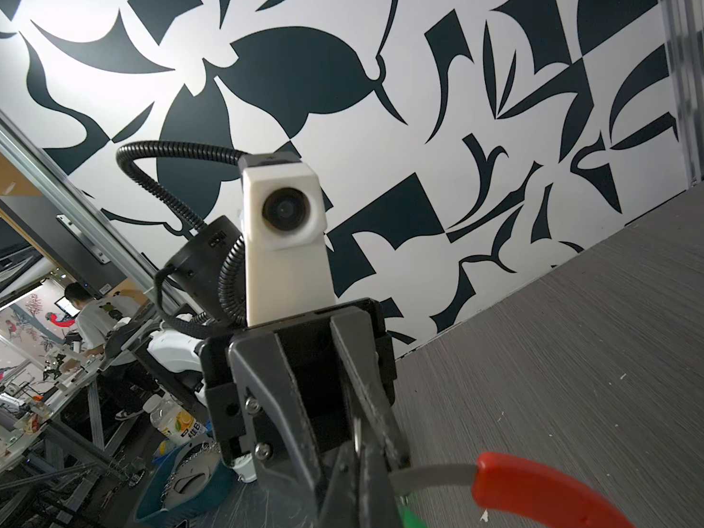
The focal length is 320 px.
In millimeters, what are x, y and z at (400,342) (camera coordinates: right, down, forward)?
(115, 177, 758)

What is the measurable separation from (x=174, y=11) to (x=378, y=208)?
0.43 metres

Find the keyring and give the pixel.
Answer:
(432, 475)

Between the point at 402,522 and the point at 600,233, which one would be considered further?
the point at 600,233

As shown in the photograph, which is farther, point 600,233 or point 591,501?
point 600,233

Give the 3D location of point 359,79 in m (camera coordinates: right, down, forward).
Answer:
(0.013, -0.293, 0.553)

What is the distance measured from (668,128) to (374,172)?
0.56 metres

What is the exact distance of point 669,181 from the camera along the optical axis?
2.081 ft

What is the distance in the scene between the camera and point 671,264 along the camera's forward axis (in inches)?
19.18

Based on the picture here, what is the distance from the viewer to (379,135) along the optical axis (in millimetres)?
587

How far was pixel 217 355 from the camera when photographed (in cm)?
16.6

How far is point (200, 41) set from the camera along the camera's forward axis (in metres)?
0.52

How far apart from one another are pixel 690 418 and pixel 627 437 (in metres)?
0.06

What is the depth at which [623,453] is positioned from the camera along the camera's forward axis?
349mm

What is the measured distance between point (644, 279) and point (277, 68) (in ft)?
2.20

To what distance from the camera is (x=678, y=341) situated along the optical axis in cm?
40.1

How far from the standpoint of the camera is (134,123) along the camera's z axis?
564 mm
